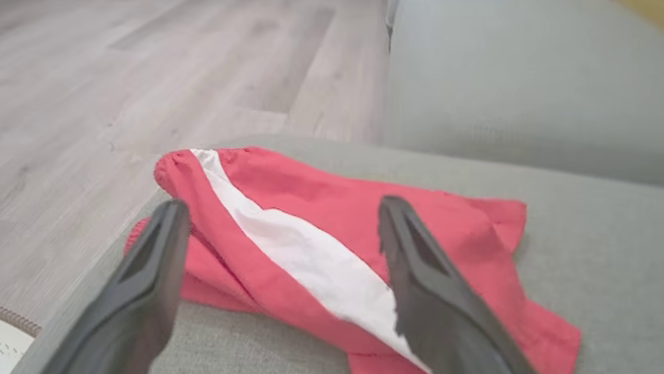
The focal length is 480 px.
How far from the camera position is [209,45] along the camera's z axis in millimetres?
1724

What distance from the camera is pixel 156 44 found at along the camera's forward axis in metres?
1.670

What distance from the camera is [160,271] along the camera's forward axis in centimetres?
8.3

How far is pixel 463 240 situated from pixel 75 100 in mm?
1296

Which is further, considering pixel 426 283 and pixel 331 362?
pixel 331 362

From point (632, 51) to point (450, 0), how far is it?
0.380 metres

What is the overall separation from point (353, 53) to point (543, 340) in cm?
163.3

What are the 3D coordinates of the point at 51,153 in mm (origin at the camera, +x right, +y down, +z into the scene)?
(-645, -77, 1044)

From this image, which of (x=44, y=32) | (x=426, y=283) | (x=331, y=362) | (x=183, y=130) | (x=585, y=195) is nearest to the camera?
(x=426, y=283)

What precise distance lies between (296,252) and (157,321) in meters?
0.199

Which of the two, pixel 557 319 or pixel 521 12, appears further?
pixel 521 12

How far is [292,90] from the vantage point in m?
1.462

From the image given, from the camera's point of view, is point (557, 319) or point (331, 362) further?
point (557, 319)

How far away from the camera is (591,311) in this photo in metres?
0.305

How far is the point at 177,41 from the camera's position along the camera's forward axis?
1.727 meters

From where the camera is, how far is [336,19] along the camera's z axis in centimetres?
218.2

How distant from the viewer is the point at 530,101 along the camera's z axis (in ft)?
2.133

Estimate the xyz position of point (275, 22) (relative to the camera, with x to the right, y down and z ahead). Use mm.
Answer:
(-245, -709, 2040)

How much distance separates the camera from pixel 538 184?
441mm

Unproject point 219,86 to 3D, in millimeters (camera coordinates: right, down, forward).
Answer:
(-343, -306, 1432)

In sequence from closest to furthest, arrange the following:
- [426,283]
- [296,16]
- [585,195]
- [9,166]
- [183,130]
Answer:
1. [426,283]
2. [585,195]
3. [9,166]
4. [183,130]
5. [296,16]

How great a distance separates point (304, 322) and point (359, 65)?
60.30 inches

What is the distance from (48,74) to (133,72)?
25.3 centimetres
